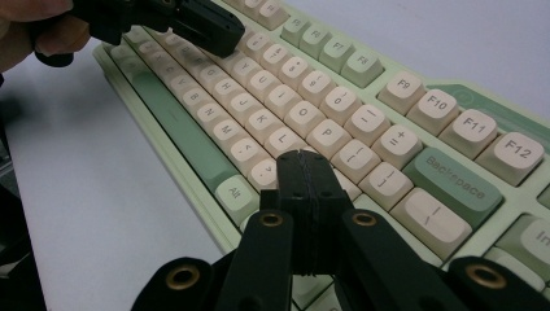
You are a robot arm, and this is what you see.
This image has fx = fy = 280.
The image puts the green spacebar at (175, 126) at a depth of 173 mm.
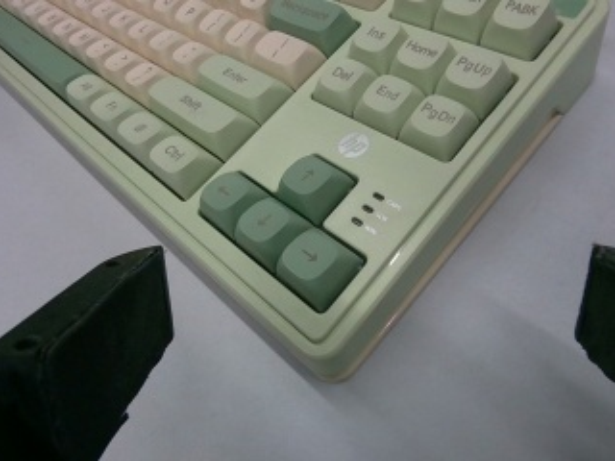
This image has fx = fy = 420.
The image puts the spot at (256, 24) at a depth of 171 mm.
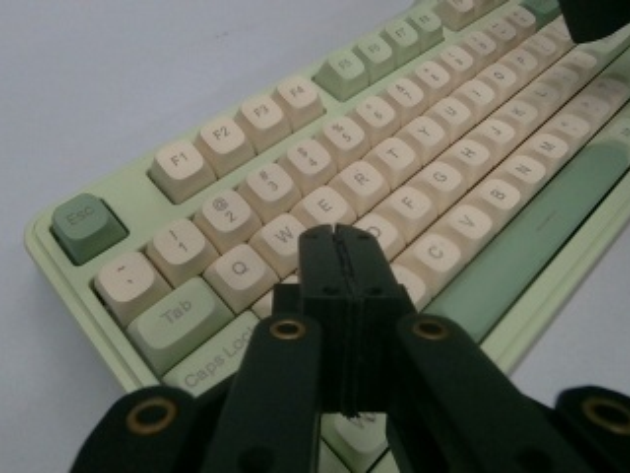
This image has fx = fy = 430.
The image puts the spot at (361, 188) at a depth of 150 mm.
